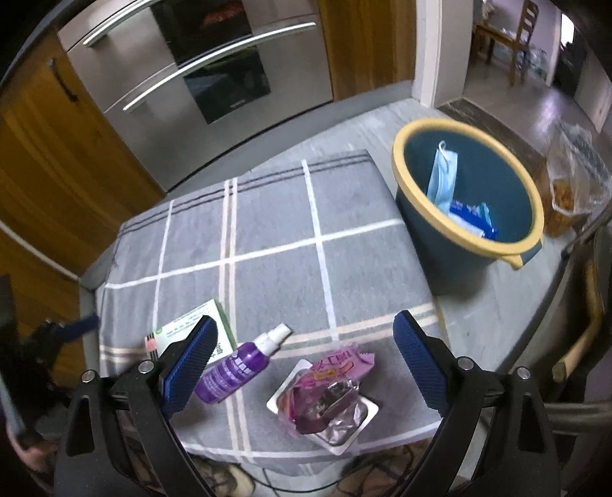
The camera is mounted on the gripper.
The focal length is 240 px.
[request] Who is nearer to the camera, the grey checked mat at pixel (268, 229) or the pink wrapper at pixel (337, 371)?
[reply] The pink wrapper is in front.
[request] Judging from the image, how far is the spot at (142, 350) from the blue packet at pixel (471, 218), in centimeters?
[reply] Somewhere around 56.9cm.
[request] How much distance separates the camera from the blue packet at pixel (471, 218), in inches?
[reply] I'd say 13.4in.
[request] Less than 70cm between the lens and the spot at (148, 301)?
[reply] Yes.
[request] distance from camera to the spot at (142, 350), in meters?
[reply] It's about 0.255m away.
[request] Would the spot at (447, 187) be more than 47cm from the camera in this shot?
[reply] No.
